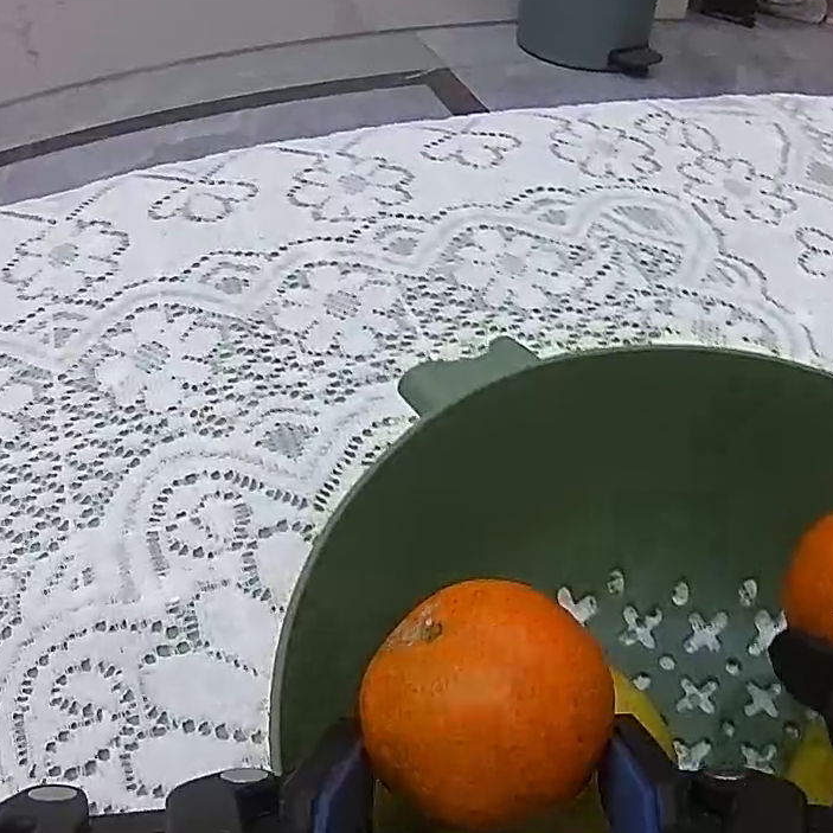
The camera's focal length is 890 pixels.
The rounder orange-yellow fruit at column 485, row 700, compared to the deep green plastic bowl at column 649, row 487, appears on the left side in the image.
toward the rounder orange-yellow fruit at column 485, row 700, the camera-relative depth direction for the deep green plastic bowl at column 649, row 487: closer
The answer for where the rounder orange-yellow fruit at column 485, row 700 is vertically in the image relative to the deep green plastic bowl at column 649, row 487 is down.
